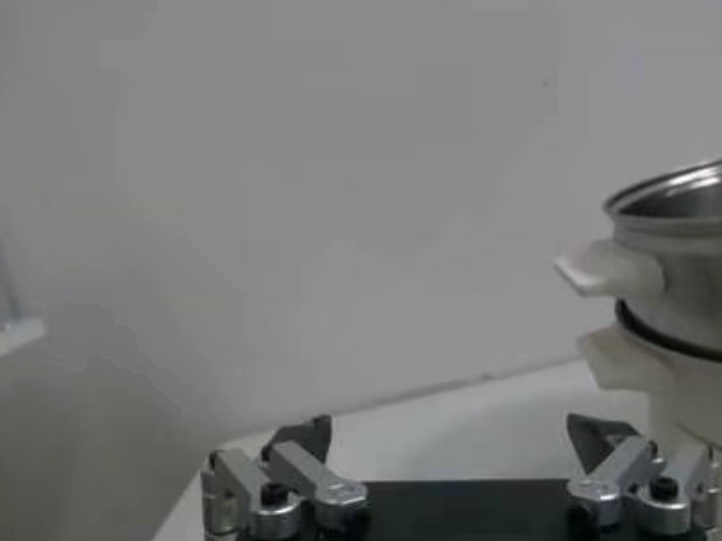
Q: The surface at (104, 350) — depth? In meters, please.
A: roughly 0.733 m
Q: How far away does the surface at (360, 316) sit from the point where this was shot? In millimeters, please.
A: roughly 701 mm
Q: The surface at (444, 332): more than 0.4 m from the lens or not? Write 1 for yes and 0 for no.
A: 1
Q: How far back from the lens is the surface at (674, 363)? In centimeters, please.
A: roughly 30.0 cm
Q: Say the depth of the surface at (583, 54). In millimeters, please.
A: roughly 619 mm
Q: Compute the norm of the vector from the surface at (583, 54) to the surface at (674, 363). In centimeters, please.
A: roughly 43.3 cm
